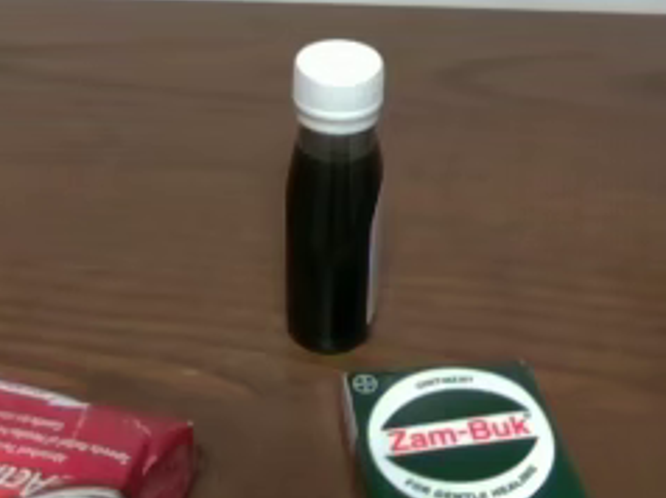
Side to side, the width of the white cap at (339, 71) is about 2.8 centimeters.
